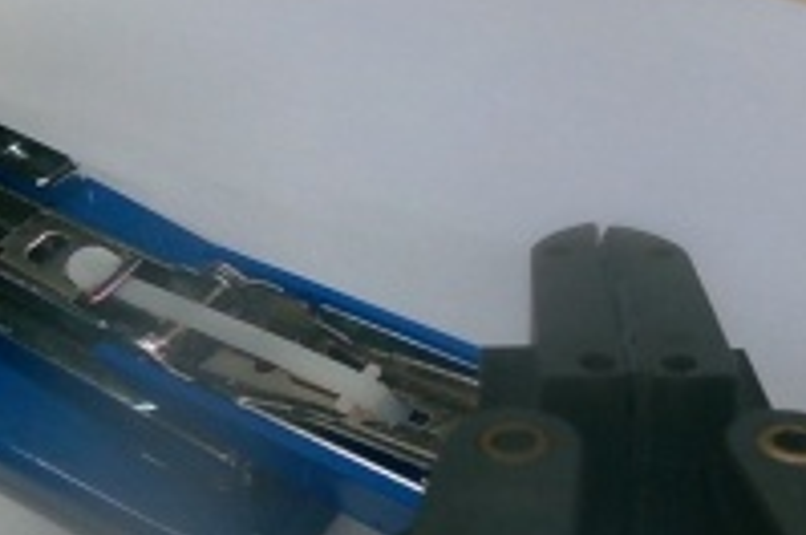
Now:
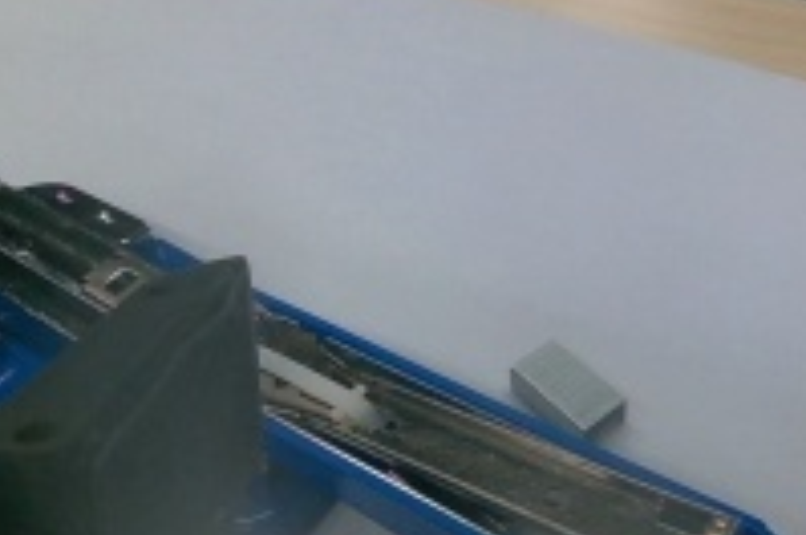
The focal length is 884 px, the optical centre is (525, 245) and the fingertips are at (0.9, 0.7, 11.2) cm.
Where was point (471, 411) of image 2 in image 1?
[524, 391]
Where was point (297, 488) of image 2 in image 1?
[295, 504]
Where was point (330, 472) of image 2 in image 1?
[333, 477]
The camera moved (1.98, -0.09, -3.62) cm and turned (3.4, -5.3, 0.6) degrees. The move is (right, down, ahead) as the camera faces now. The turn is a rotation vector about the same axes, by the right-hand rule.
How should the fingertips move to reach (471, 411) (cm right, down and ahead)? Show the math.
Match in image 1: (524, 391)
Lens distortion: small
With the camera's turn undone = (524, 391) rotated by (-3.4, 5.3, -0.6) degrees = (608, 446)
Shift in x = 608 − 471 = 137 px
Pixels from centre = 608 − 525 = 83 px
Depth = (focal length × move right − pixels from centre × move ahead) / shift = (884 × 1.98 − 83 × (-3.62)) / 137 = (1750.32 − (-300.46)) / 137 = 2050.78 / 137 = 15.0 cm
Right of the camera = (x − centre x) × depth / focal length = (471 − 525) × 15.0 / 884 = -0.9 cm
Down from the camera = (y − centre y) × depth / focal length = (411 − 245) × 15.0 / 884 = 2.8 cm
From the fingertips = (right, down, depth) − fingertips = (-0.9, 2.8, 15.0) − (0.9, 0.7, 11.2) = (-1.8, 2.1, 3.8) cm
Would the fingertips close on that exact spot? no
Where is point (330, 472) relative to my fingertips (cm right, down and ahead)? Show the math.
Match in image 1: (333, 477)
Lens distortion: small
With the camera's turn undone = (333, 477) rotated by (-3.4, 5.3, -0.6) degrees = (417, 532)
Shift in x = 417 − 330 = 87 px
Pixels from centre = 417 − 525 = -108 px
Depth = (focal length × move right − pixels from centre × move ahead) / shift = (884 × 1.98 − (-108) × (-3.62)) / 87 = (1750.32 − 390.96) / 87 = 1359.36 / 87 = 15.6 cm
Right of the camera = (x − centre x) × depth / focal length = (330 − 525) × 15.6 / 884 = -3.4 cm
Down from the camera = (y − centre y) × depth / focal length = (472 − 245) × 15.6 / 884 = 4.0 cm
From the fingertips = (right, down, depth) − fingertips = (-3.4, 4.0, 15.6) − (0.9, 0.7, 11.2) = (-4.3, 3.3, 4.4) cm
Would the fingertips close on that exact spot? no
